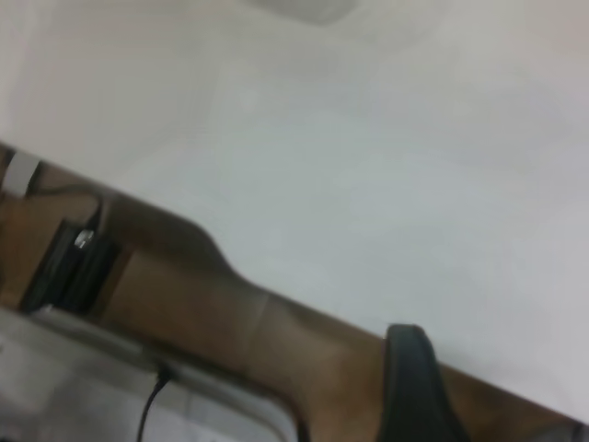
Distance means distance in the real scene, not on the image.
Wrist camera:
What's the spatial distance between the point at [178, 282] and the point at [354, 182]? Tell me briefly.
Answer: approx 1.088 m
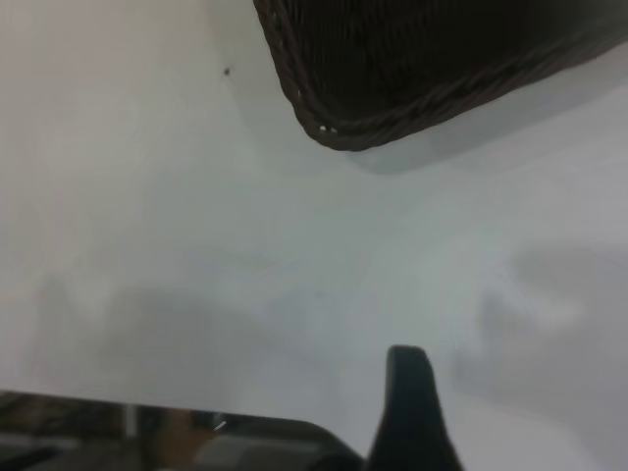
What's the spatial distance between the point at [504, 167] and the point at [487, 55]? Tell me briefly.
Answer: approx 0.073 m
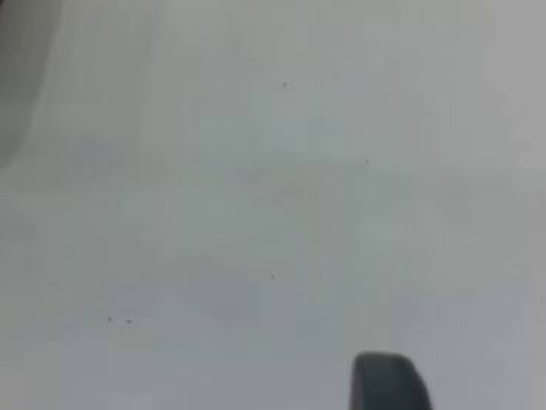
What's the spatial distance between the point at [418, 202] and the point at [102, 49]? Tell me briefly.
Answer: approx 0.209 m
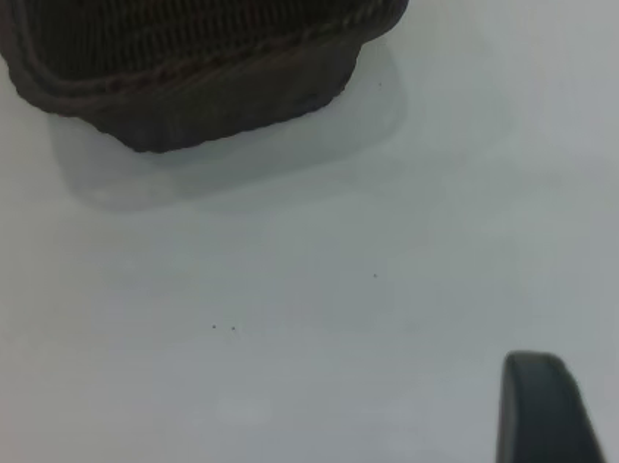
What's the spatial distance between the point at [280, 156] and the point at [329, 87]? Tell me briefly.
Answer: approx 0.049 m
